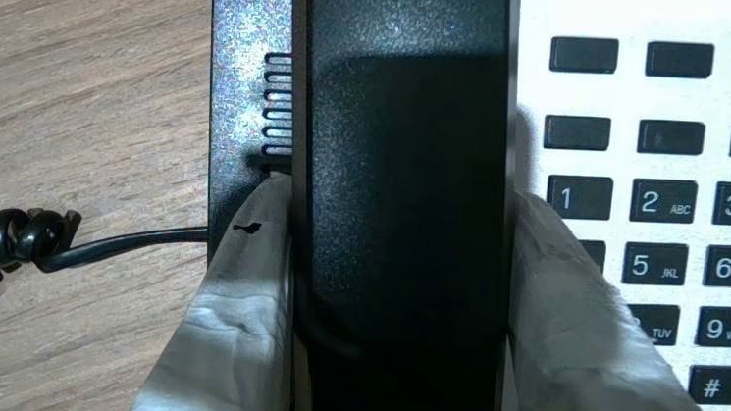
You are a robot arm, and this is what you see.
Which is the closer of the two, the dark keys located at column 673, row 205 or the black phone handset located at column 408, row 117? the black phone handset
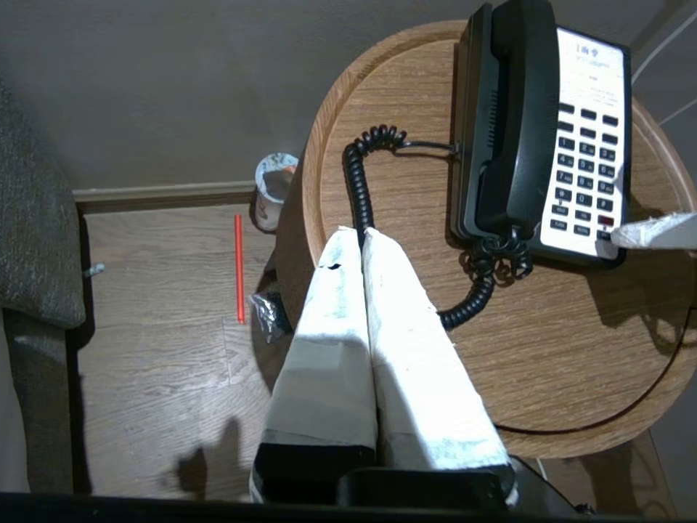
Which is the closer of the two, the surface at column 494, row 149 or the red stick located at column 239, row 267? the surface at column 494, row 149
